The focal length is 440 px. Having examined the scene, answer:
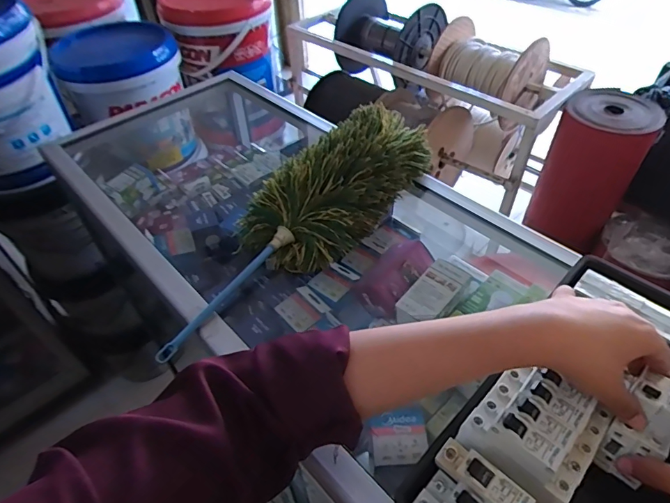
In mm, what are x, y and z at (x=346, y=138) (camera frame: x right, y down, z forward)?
(15, -143, 557)

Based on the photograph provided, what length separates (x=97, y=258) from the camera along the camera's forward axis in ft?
3.937

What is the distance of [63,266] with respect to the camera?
1225mm

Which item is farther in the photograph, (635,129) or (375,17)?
(375,17)

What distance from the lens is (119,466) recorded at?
0.247 meters

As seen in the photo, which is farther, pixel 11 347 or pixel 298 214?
pixel 11 347

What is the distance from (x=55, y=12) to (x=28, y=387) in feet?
3.769

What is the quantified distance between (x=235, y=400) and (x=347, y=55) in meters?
1.566

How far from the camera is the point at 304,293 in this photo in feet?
2.127

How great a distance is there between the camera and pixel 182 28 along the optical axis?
3.864 feet

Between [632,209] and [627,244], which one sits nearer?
[627,244]

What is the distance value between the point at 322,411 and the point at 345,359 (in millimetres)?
37

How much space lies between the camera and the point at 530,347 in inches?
11.01

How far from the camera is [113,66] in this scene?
1073 millimetres

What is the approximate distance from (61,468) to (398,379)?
7.85 inches

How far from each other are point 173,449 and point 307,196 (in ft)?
1.116

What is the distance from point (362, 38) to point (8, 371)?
1.619 metres

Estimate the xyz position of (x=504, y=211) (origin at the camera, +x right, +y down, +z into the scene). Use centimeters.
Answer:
(53.7, -12.7, 138.6)

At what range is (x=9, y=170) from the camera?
96.7cm

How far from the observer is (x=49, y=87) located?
33.24 inches

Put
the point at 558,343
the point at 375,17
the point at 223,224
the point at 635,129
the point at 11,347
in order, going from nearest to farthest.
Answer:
the point at 558,343 → the point at 223,224 → the point at 635,129 → the point at 11,347 → the point at 375,17

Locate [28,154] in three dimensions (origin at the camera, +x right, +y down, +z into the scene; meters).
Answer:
(-0.650, -0.206, 0.929)

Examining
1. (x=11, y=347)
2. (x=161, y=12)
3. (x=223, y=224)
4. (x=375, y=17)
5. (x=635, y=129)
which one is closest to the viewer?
(x=223, y=224)
